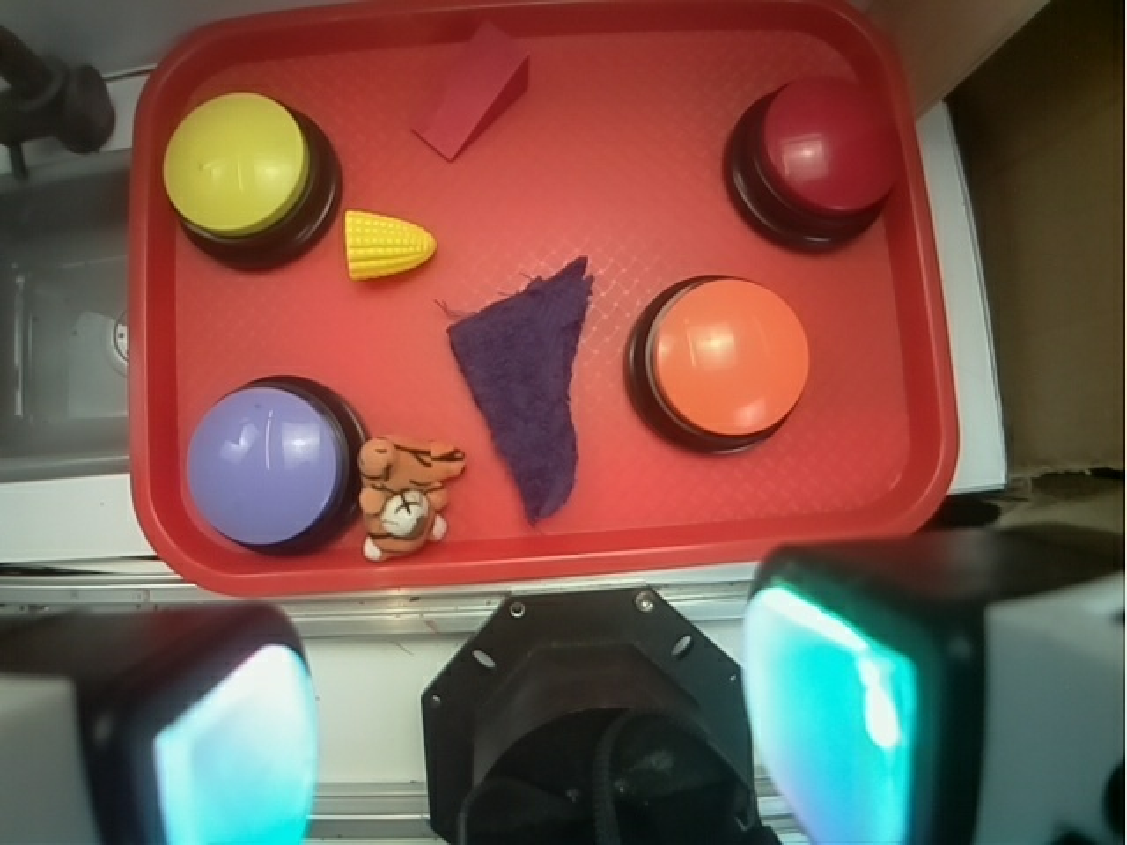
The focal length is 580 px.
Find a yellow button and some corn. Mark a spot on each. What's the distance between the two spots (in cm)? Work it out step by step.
Yellow button: at (247, 168), depth ≈ 25.8 cm
Corn: at (388, 245), depth ≈ 26.7 cm
Gap across the image ≈ 7.3 cm
Depth gap = 26.7 - 25.8 = 0.9 cm
Total distance = √(gap across the image² + depth gap²) = √(7.3² + 0.9²) = 7.4 cm
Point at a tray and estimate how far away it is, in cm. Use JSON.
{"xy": [916, 440], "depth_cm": 29.3}
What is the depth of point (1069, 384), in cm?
26.2
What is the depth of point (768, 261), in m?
0.292
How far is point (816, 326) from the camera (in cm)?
29.3
